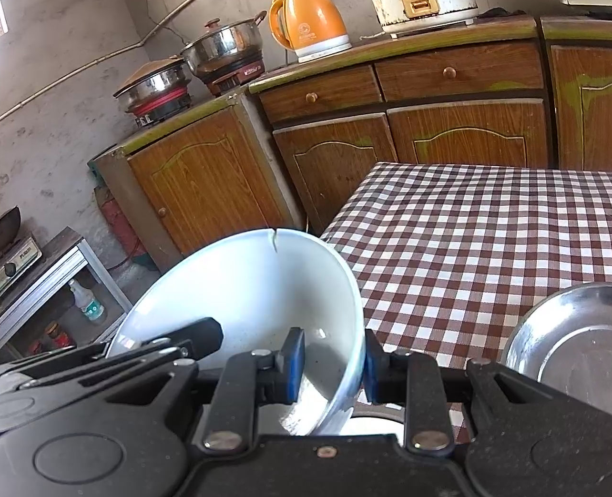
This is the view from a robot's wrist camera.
The range from the camera to the spot at x=254, y=178 is 1.073 m.
Along the camera's viewing axis, the spot at x=247, y=49 is 1.057 m out.
From the viewpoint, the spot at x=266, y=45 is farther than the spot at x=199, y=296 by approximately 0.969 m.
From the spot at x=199, y=296 to the spot at x=519, y=214 it is 0.457 m.
The camera's distance to the spot at x=170, y=65 comes out to 1.105 m.
The spot at x=468, y=228 appears at a camera distance of 0.468 m.
